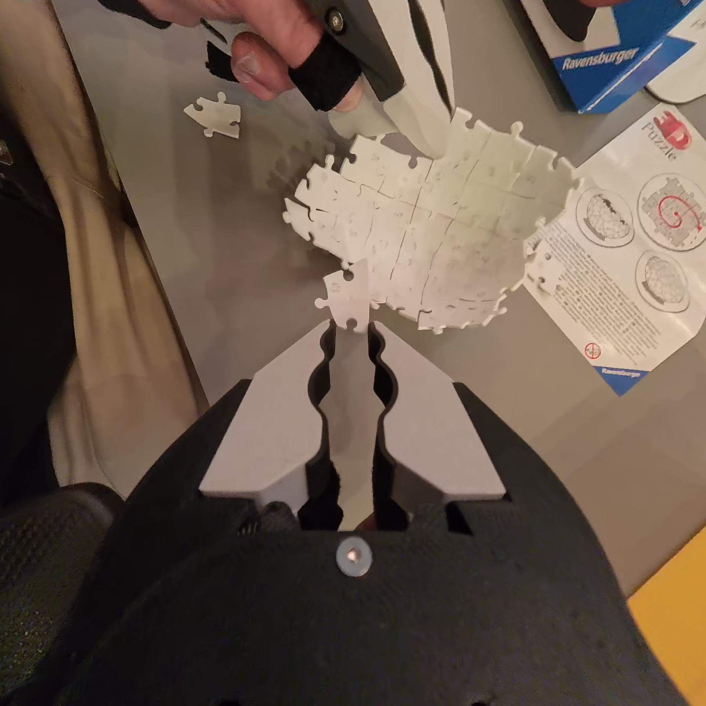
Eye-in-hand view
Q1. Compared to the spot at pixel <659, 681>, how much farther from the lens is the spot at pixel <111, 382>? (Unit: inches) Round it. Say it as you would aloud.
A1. six inches

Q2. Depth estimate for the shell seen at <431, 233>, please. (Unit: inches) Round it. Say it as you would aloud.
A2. eight inches

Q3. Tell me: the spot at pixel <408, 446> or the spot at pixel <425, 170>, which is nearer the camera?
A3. the spot at pixel <408, 446>

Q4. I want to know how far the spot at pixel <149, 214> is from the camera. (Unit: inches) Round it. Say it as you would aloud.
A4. eight inches

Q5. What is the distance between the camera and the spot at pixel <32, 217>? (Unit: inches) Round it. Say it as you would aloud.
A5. seven inches

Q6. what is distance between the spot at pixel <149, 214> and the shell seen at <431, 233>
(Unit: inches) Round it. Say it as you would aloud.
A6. seven inches

